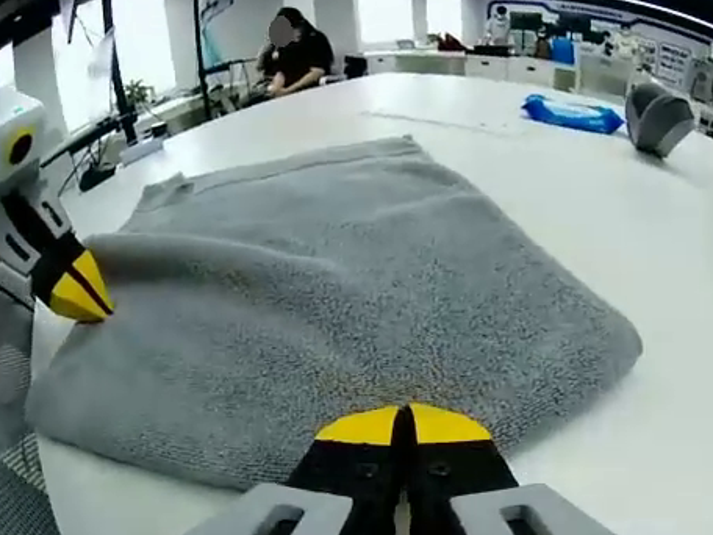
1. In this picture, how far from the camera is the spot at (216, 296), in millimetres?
Roughly 180 millimetres
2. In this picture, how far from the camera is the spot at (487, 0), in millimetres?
Roughly 4571 millimetres
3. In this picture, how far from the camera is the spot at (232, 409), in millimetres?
Roughly 127 millimetres
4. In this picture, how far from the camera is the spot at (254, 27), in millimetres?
Roughly 3689 millimetres
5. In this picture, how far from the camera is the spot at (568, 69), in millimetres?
Roughly 1862 millimetres
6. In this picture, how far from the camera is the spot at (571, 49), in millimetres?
Roughly 2155 millimetres
